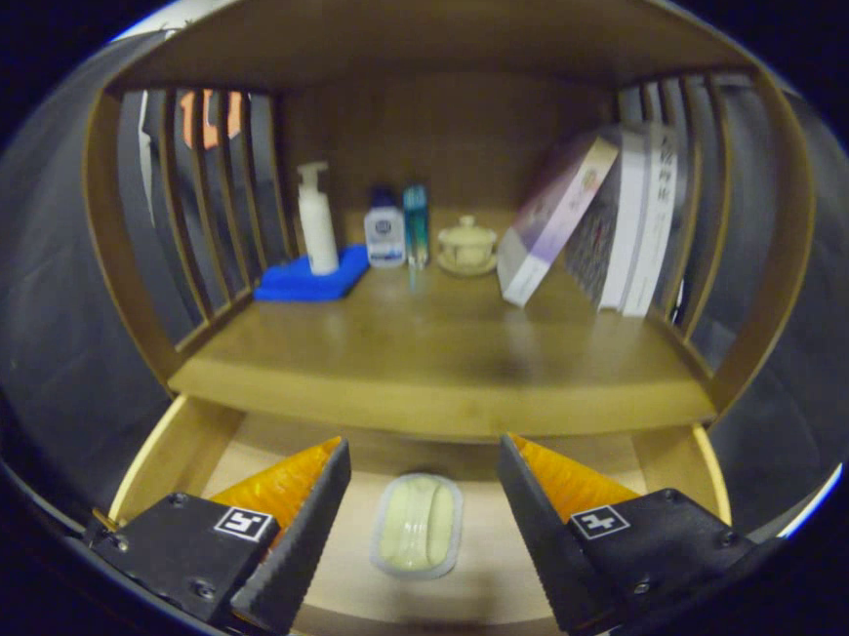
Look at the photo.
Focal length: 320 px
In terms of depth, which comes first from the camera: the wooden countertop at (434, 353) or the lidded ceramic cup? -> The wooden countertop, I think.
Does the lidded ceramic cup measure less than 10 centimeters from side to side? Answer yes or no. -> yes
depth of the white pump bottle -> Maybe 41.9 centimeters.
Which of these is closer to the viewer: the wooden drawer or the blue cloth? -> The wooden drawer is closer to the camera.
